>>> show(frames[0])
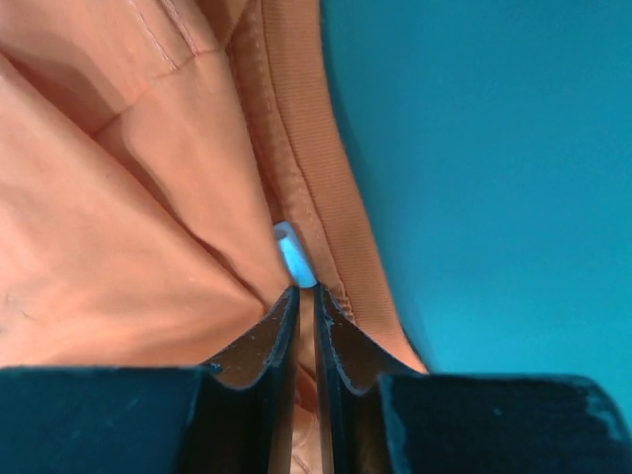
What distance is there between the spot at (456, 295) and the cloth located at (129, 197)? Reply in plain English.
Measured point to point, the spot at (456, 295) and the cloth located at (129, 197) are 5 inches apart.
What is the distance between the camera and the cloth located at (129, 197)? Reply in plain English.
Relative to the camera, the cloth located at (129, 197) sits at a depth of 5 inches.
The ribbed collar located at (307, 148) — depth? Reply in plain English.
From where the picture was taken, the ribbed collar located at (307, 148) is about 5 inches away.
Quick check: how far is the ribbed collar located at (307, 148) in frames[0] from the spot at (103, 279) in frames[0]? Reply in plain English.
The direct distance between the ribbed collar located at (307, 148) in frames[0] and the spot at (103, 279) in frames[0] works out to 4 inches.
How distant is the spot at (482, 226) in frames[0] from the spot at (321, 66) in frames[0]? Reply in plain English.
The straight-line distance between the spot at (321, 66) in frames[0] and the spot at (482, 226) in frames[0] is 3 inches.
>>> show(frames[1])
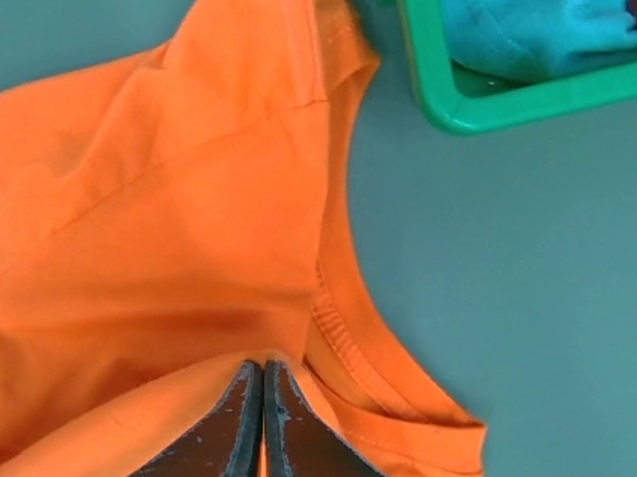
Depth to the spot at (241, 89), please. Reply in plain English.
The z-distance from the camera to the spot at (241, 89) is 10 inches.
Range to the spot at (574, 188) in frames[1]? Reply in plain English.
The spot at (574, 188) in frames[1] appears at a camera distance of 11 inches.
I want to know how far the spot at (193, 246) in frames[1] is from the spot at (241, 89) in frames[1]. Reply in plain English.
A string stretched from the spot at (193, 246) in frames[1] to the spot at (241, 89) in frames[1] would measure 3 inches.
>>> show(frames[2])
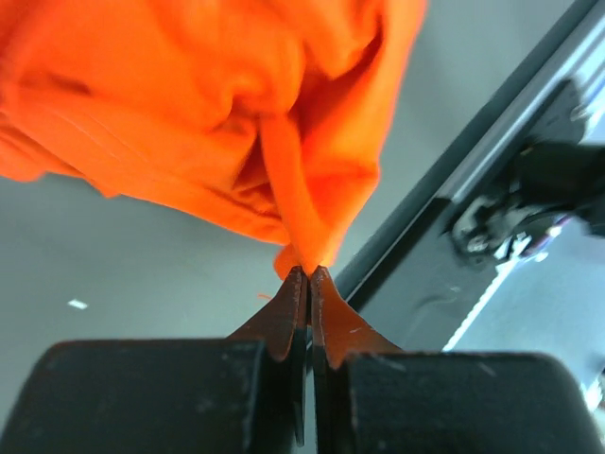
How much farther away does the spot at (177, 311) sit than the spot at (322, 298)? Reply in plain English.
The depth offset of the spot at (177, 311) relative to the spot at (322, 298) is 4 inches.
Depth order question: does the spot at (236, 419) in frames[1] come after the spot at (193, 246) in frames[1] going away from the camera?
no
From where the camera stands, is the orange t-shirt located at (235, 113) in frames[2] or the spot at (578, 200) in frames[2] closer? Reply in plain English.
When the orange t-shirt located at (235, 113) in frames[2] and the spot at (578, 200) in frames[2] are compared by distance to the camera, the closer is the orange t-shirt located at (235, 113) in frames[2].
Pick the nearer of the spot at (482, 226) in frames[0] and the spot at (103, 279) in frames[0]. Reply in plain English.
Comparing the spot at (482, 226) in frames[0] and the spot at (103, 279) in frames[0], the smaller distance from the camera belongs to the spot at (482, 226) in frames[0].
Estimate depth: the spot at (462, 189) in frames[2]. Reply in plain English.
The spot at (462, 189) in frames[2] appears at a camera distance of 12 inches.
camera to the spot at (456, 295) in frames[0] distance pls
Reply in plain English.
Relative to the camera, the spot at (456, 295) in frames[0] sits at a depth of 6 inches.
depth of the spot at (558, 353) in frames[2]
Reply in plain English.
The spot at (558, 353) in frames[2] has a depth from the camera of 20 inches.
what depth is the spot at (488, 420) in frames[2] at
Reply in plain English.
The spot at (488, 420) in frames[2] lies at roughly 1 inch from the camera.
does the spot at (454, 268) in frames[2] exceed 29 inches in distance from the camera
no
